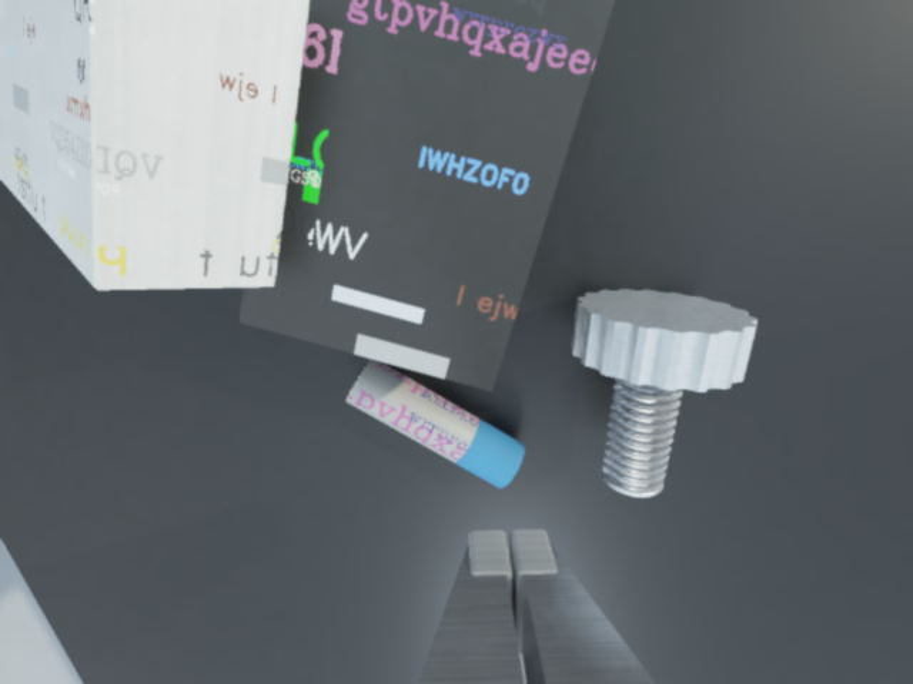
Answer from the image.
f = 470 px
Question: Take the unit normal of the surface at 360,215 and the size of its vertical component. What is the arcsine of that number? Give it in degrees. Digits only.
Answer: 90

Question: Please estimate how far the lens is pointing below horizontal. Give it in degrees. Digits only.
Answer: 70

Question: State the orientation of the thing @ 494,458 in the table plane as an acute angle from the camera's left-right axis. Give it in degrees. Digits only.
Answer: 31

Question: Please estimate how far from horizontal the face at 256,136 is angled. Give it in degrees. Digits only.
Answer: 54

